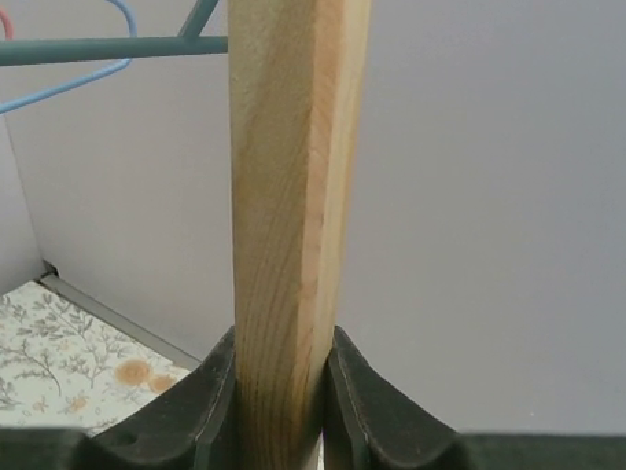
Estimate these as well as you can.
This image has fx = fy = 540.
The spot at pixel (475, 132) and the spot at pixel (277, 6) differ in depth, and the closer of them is the spot at pixel (277, 6).
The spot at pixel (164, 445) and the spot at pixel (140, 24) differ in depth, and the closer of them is the spot at pixel (164, 445).
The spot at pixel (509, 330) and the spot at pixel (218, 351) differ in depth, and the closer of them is the spot at pixel (218, 351).
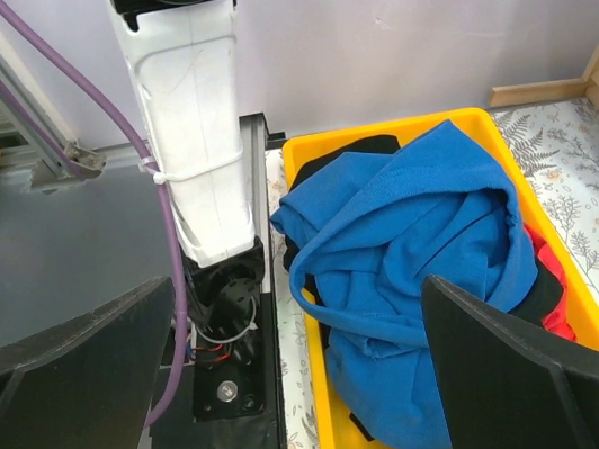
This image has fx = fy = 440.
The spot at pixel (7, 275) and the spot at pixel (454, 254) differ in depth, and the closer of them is the spot at pixel (454, 254).
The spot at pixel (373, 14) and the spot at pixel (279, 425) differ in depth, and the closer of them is the spot at pixel (279, 425).
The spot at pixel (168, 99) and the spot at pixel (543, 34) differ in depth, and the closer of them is the spot at pixel (168, 99).
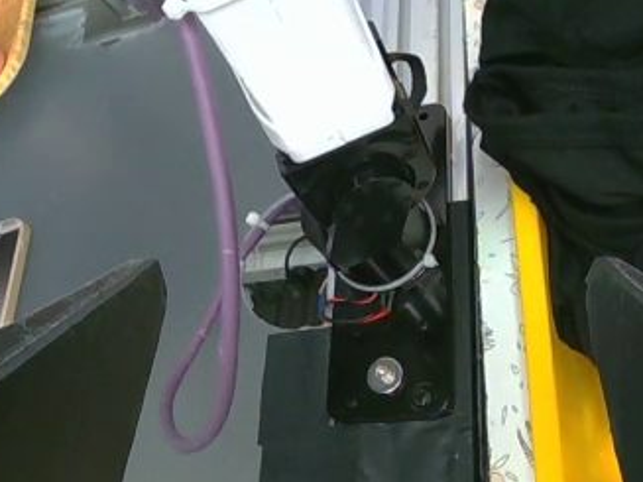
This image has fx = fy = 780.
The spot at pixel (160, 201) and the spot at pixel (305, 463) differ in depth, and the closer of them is the spot at pixel (305, 463).
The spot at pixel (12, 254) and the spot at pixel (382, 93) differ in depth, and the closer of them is the spot at pixel (382, 93).
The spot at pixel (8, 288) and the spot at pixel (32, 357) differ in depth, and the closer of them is the spot at pixel (32, 357).
